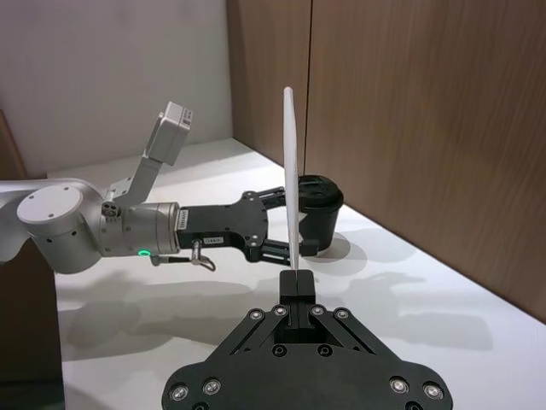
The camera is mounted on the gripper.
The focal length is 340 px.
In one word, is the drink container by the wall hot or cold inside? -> Unknown
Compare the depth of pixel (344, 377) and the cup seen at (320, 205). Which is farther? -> cup seen at (320, 205)
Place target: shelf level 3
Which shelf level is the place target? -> Shelf level 3
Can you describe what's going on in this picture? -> A black gripper in the foreground holds a thin white upright object, while a robot arm reaches in from the left with its gripper at a dark lidded cup on a white table beside a wood-grain panel.
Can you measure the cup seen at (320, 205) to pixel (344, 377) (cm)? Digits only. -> 37.2
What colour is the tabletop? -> The tabletop is white.
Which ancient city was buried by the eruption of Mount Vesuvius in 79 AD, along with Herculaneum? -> Pompeii
